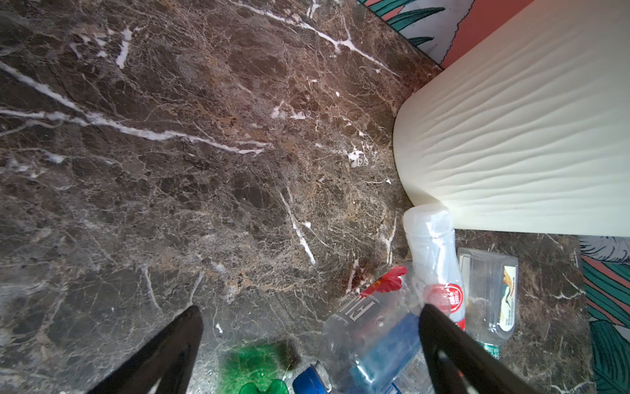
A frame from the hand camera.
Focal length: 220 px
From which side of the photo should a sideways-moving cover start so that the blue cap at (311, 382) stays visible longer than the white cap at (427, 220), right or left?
Right.
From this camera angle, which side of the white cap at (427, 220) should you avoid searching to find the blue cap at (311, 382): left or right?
Right.
